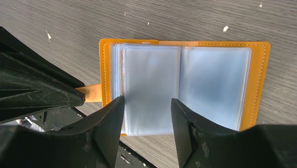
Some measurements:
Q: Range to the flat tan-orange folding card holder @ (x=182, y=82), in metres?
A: 0.151 metres
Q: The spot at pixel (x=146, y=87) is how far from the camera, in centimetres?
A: 14.8 centimetres
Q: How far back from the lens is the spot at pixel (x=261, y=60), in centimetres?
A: 12.6 centimetres
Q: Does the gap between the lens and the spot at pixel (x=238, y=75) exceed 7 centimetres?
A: yes
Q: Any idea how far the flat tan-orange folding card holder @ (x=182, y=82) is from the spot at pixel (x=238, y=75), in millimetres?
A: 50 millimetres
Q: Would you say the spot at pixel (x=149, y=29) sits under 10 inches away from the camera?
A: yes
